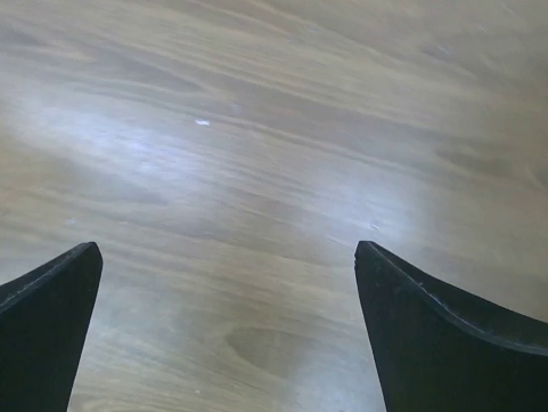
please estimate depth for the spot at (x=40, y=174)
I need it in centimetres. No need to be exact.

About 27 centimetres.

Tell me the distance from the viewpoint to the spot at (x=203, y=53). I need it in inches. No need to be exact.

That's 11 inches.

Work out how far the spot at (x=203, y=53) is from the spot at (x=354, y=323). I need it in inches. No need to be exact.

They're about 7 inches apart.

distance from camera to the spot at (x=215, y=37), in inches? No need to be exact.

11 inches or so.

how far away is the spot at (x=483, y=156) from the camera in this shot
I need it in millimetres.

That's 271 millimetres.

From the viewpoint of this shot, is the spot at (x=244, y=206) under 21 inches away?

yes

